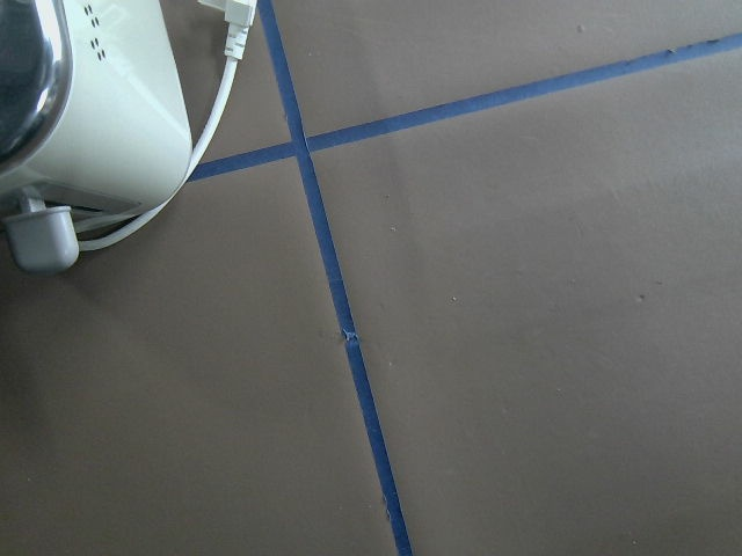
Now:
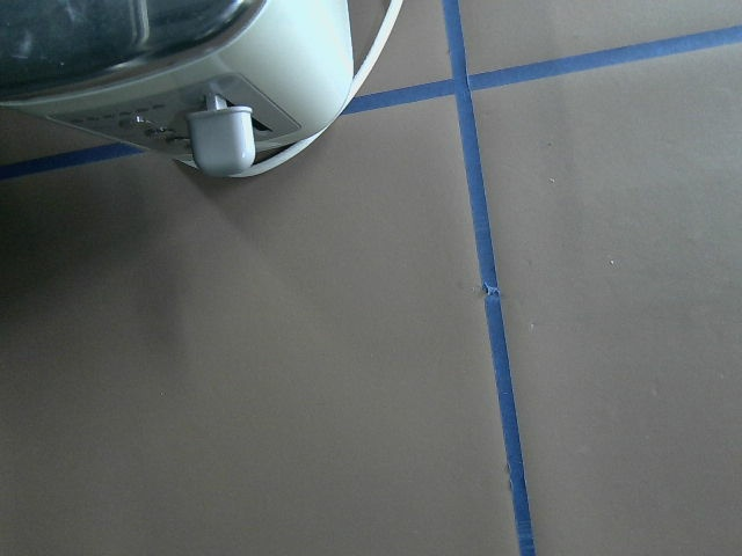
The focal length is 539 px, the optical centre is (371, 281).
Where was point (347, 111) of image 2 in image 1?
[192, 178]
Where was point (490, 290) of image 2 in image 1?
[349, 335]
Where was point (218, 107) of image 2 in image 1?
[33, 209]
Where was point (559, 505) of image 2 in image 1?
[434, 527]
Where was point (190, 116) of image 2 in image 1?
[5, 220]
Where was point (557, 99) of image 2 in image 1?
[389, 154]
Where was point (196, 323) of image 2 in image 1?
[58, 402]
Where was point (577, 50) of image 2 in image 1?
[402, 109]
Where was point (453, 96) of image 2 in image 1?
[295, 158]
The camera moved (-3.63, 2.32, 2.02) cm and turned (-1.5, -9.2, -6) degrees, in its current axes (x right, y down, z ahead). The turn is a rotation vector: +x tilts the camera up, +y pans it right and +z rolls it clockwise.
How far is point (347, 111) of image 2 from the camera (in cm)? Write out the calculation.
Same point in image 1: (192, 178)
Lens distortion: small
Corrected for the turn = (192, 178) rotated by (1.5, 9.2, 6) degrees = (295, 154)
Disparity in x = 295 - 347 = -52 px
Pixels from centre = 295 - 371 = -76 px
Depth = (focal length * move right - pixels from centre * move ahead) / disparity = (539 * (-3.63) - (-76) * 2.02) / (-52) = (-1956.57 - (-153.52)) / (-52) = -1803.05 / (-52) = 34.7 cm
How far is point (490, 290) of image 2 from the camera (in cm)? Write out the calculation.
Same point in image 1: (349, 335)
Lens distortion: small
Corrected for the turn = (349, 335) rotated by (1.5, 9.2, 6) degrees = (431, 323)
Disparity in x = 431 - 490 = -59 px
Pixels from centre = 431 - 371 = 60 px
Depth = (focal length * move right - pixels from centre * move ahead) / disparity = (539 * (-3.63) - 60 * 2.02) / (-59) = (-1956.57 - 121.2) / (-59) = -2077.77 / (-59) = 35.2 cm
